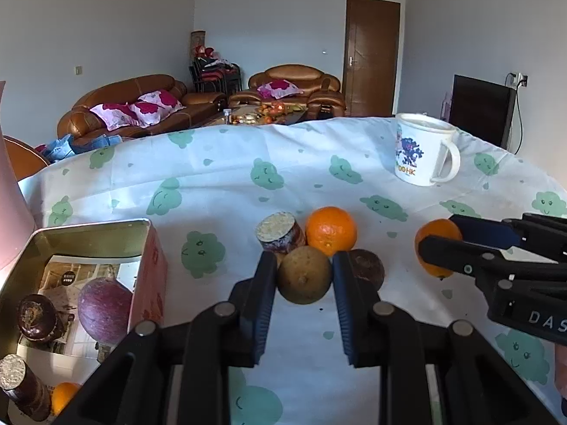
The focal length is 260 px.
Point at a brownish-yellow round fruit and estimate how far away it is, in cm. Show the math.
Location: (305, 274)
Opposite edges: (281, 263), (328, 288)
Apparent span = sqrt((328 - 281)^2 + (288 - 263)^2) = 53 px
Actual span: about 2.3 cm
Distance = focal length * actual span / apparent span = 260 * 2.3 / 53 = 11.3 cm
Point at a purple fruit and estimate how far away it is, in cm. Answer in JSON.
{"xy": [104, 299], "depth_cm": 11.7}
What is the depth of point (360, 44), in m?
3.667
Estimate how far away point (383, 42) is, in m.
3.607
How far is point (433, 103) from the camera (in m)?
2.723
